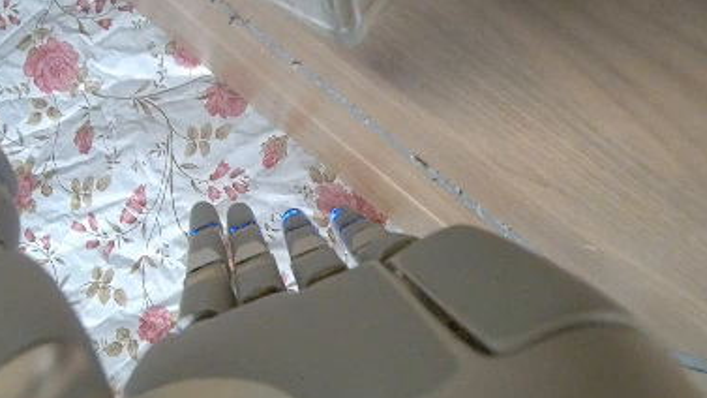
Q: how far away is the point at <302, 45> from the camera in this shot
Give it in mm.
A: Looks like 273 mm.
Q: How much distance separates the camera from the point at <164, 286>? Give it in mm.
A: Looks like 507 mm.
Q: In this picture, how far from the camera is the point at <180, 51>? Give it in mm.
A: It's about 553 mm away.
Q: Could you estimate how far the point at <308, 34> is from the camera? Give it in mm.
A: Around 254 mm.
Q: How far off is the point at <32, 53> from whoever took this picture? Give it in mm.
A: Depth: 527 mm.
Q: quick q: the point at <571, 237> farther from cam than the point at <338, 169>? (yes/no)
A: No.
